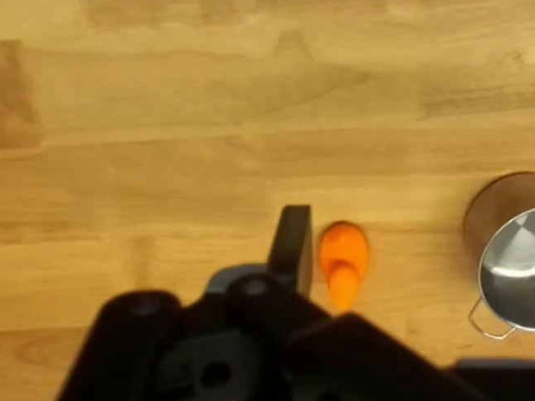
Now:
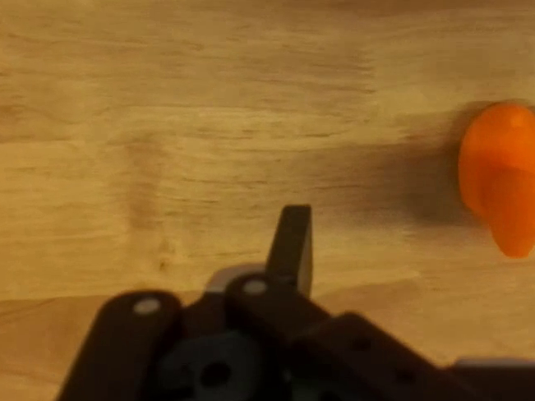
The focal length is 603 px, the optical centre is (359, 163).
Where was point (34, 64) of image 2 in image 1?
[81, 200]
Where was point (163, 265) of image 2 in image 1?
hidden
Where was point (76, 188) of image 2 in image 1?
[103, 265]
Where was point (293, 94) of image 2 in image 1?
[229, 217]
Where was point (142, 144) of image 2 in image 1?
[143, 242]
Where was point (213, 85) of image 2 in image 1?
[184, 212]
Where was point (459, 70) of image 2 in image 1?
[319, 205]
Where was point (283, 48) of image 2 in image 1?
[223, 193]
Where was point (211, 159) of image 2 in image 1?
[183, 250]
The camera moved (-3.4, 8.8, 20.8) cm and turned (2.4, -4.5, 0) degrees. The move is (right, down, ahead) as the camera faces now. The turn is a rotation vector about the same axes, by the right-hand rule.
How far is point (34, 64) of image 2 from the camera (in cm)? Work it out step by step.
Match in image 1: (81, 200)
Lens distortion: small
With the camera's turn undone = (81, 200) rotated by (-2.4, 4.5, 0) degrees = (136, 224)
Disparity in y = 224 - 64 = 160 px
Pixels from centre = 224 - 163 = 61 px
Depth = (focal length * move down - pixels from centre * move ahead) / disparity = (603 * 8.8 - 61 * 20.8) / 160 = (5306.4 - 1268.8) / 160 = 4037.6 / 160 = 25.2 cm
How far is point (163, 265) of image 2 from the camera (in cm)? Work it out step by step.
Match in image 1: hidden, so can't triangulate
Estimated depth ~ 27.8 cm
